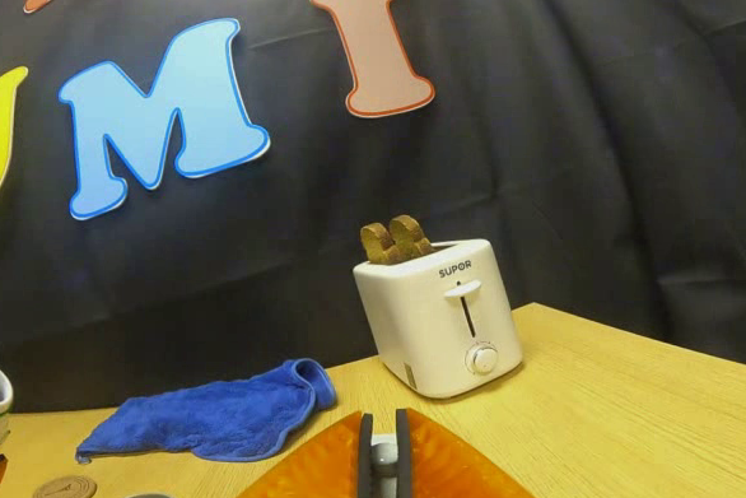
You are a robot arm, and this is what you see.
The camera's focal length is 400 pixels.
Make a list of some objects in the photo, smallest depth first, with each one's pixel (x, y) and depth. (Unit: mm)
1. white toaster: [441, 321]; 366 mm
2. blue cloth: [250, 419]; 403 mm
3. colorful letter: [195, 85]; 592 mm

